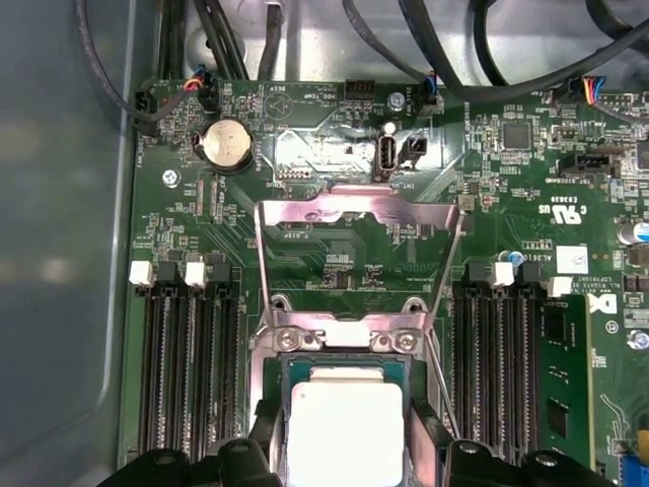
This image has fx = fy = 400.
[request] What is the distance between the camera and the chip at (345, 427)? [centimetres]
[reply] 15.2 centimeters, roughly.
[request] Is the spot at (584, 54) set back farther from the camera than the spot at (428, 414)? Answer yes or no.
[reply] yes
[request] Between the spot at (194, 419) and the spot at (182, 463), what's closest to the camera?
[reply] The spot at (182, 463) is nearer.
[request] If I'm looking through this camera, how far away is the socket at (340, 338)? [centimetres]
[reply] It's roughly 15.8 centimeters from the lens.
